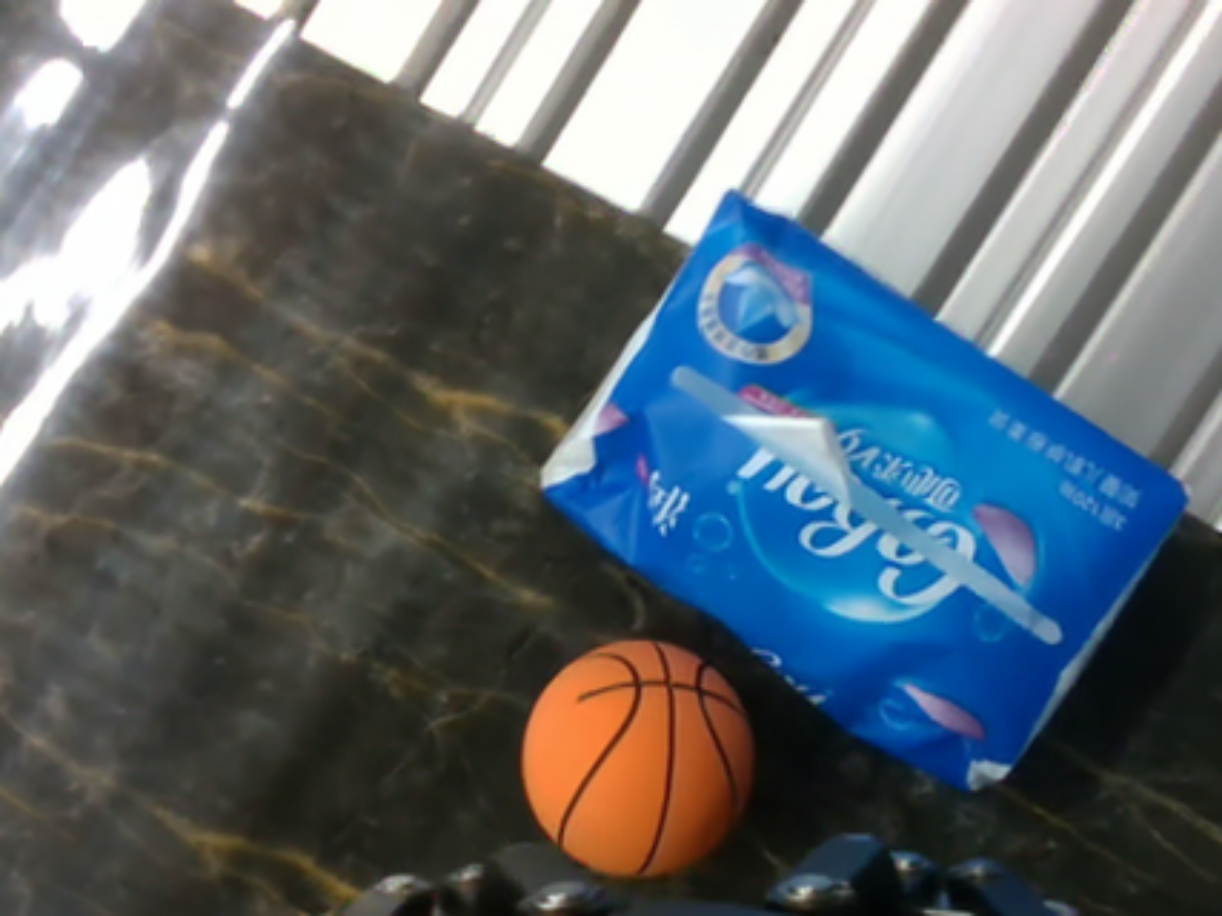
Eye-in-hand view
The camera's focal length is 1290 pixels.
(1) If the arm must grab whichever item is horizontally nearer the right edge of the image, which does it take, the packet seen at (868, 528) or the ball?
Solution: the packet
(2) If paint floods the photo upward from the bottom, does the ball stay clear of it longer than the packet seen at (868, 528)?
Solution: no
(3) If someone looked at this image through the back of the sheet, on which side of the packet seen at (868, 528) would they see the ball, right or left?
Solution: right
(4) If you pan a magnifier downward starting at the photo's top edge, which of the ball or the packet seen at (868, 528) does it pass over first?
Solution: the packet
